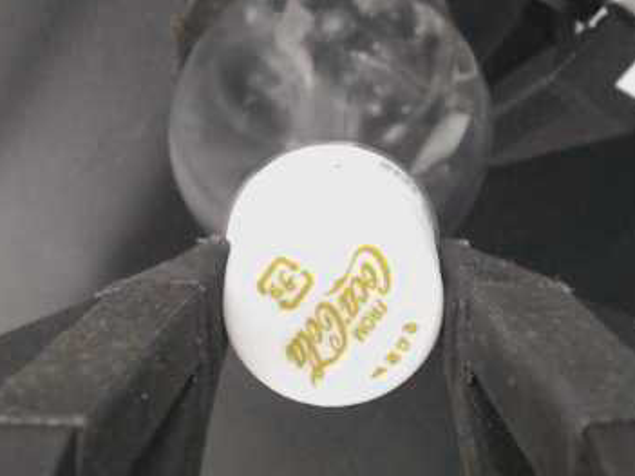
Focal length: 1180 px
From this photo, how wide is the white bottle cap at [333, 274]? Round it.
Approximately 3 cm
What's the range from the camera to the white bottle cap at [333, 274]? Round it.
Approximately 15 cm
